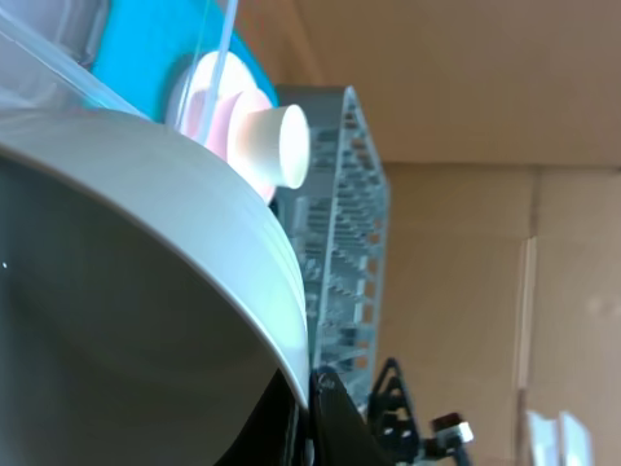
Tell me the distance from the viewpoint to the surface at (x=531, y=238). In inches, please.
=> 42.8 in
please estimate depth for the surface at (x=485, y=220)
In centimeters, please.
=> 113.2 cm
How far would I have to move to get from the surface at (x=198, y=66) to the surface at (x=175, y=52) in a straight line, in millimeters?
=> 23 mm
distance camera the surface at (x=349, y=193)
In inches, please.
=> 27.5 in
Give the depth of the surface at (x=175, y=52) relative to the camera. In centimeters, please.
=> 36.2 cm
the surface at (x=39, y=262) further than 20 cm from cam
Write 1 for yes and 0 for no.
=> 0
